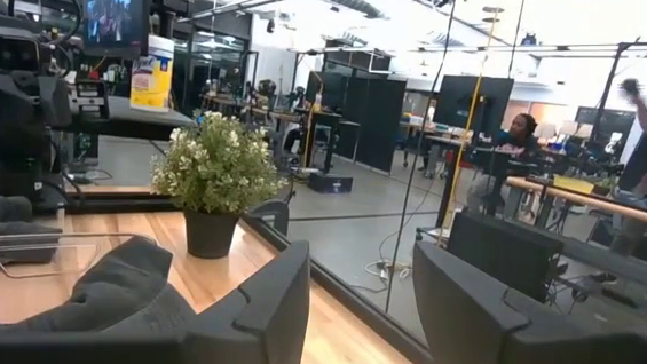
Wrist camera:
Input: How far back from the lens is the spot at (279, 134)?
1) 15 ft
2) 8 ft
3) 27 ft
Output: 1) 15 ft
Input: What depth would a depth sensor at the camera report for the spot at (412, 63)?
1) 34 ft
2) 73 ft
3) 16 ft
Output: 3) 16 ft
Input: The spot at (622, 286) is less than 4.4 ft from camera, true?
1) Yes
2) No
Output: 2) No
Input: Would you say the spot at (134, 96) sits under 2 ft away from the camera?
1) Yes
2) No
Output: 2) No
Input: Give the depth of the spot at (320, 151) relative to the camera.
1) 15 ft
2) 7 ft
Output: 1) 15 ft
